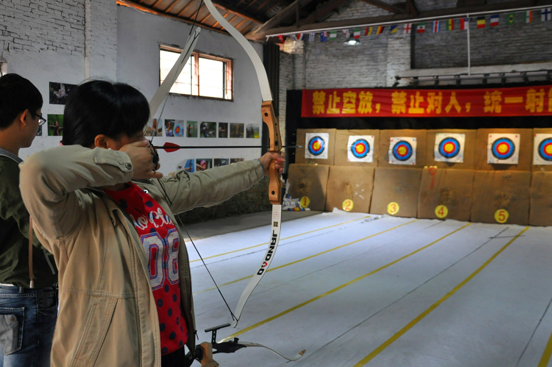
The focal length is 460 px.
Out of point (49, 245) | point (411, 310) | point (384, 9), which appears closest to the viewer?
point (49, 245)

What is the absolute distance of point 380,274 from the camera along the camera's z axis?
388cm

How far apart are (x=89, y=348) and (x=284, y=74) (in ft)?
24.9

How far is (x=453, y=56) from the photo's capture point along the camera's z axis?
713cm

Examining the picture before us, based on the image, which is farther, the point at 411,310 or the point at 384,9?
the point at 384,9

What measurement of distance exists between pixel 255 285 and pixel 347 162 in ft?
20.3

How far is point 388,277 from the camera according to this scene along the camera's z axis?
379 centimetres

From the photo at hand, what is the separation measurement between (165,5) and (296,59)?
306cm

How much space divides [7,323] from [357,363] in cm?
167

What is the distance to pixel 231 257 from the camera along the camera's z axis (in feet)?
14.3

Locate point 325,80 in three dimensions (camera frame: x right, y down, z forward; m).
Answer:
(0.87, -1.81, 8.05)

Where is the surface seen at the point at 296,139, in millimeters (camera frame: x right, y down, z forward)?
(367, -773, 8070)

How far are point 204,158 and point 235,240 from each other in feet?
5.31

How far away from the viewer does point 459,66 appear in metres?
7.04

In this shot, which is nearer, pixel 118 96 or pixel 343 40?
pixel 118 96

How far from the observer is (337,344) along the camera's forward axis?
252cm

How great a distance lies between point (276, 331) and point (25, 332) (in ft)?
5.67

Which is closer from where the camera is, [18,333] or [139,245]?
[139,245]

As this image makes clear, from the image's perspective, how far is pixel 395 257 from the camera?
4483 mm

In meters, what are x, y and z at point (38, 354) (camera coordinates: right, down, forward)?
(-0.59, 0.42, 1.15)

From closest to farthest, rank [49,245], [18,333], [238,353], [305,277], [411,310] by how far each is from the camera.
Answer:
1. [49,245]
2. [18,333]
3. [238,353]
4. [411,310]
5. [305,277]

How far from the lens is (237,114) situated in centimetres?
697

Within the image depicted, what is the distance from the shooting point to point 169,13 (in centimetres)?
591
